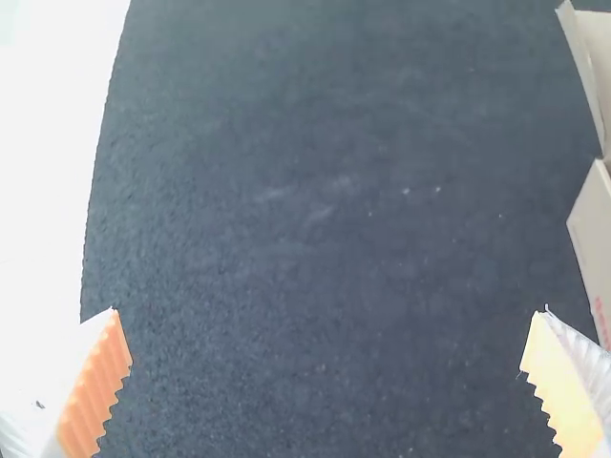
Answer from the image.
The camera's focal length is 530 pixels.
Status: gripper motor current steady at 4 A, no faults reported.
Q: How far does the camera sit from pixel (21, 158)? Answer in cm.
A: 51.0
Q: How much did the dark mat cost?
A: I can't tell what the dark mat cost from a photo.
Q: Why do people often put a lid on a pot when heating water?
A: A lid keeps heat in, so the water boils sooner.
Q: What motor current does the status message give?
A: 4 A
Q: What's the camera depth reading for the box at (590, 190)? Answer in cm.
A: 34.0
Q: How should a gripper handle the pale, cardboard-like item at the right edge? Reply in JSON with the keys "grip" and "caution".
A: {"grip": "Hold it gently by a firm edge or side", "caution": "Avoid squeezing hard, as thin card can bend or crush"}
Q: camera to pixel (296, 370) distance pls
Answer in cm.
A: 36.1
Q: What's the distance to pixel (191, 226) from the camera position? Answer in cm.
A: 42.7
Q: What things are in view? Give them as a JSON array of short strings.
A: ["dark speckled surface", "white area along the left side", "pale cardboard-like items at the right edge", "two ridged orange gripper fingers"]
